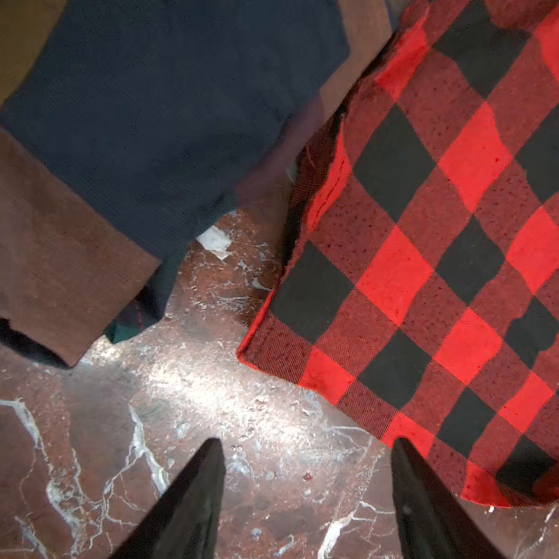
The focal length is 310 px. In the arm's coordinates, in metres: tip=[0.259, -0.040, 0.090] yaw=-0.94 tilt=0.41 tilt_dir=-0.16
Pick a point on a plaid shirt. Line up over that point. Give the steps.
Plaid shirt: at (512, 301)
Where the gripper would land: (266, 365)
Gap right in the image ≈ 0.168 m
Gap up in the image ≈ 0.015 m
Image right, in the arm's axes = (cos(yaw), sin(yaw)) = (cos(-0.94), sin(-0.94)) = (0.590, -0.808)
Image up, in the arm's axes = (-sin(yaw), cos(yaw)) = (0.808, 0.590)
Move = gap right × image right + gap up × image up = 0.168 × (0.590, -0.808) + 0.015 × (0.808, 0.590) = (0.111, -0.127) m
Goal = tip + move = (0.259, -0.040) + (0.111, -0.127) = (0.370, -0.167) m
Length of the move = √(0.111² + (-0.127)²) = 0.169 m
Lined up before the move (within 0.02 m)? 0.169 ≥ 0.02, so no
